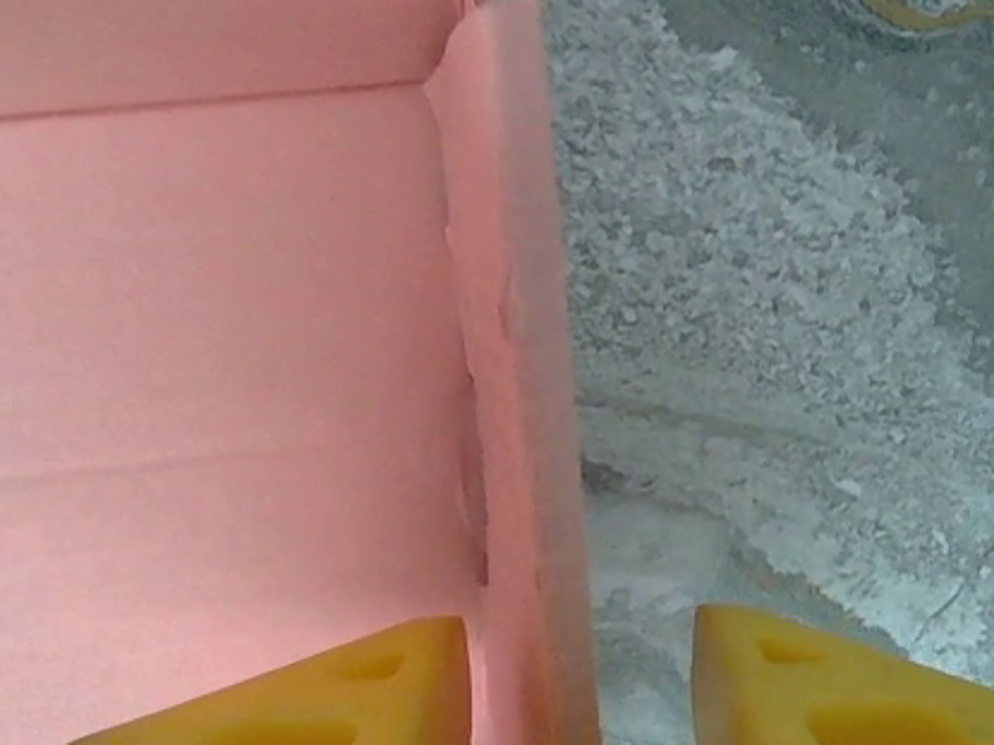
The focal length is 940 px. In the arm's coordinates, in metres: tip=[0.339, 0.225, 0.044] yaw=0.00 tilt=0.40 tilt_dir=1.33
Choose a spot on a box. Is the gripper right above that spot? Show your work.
Box: at (190, 355)
Going straight down, the gripper lands at: (583, 657)
Gap right in the picture ≈ -0.042 m
Gap up in the picture ≈ 0.030 m
Picture right, in the arm's axes = (cos(yaw), sin(yaw)) = (cos(0.00), sin(0.00)) = (1.000, 0.000)
Picture up, in the arm's axes = (-sin(yaw), cos(yaw)) = (0.000, 1.000)
Move = gap right × picture right + gap up × picture up = -0.042 × (1.000, 0.000) + 0.030 × (0.000, 1.000) = (-0.042, 0.030) m
New position = tip + move = (0.339, 0.225) + (-0.042, 0.030) = (0.297, 0.255) m
Distance to move = √((-0.042)² + 0.030²) = 0.052 m
Lined up (within 0.02 m)? 0.052 ≥ 0.02, so no
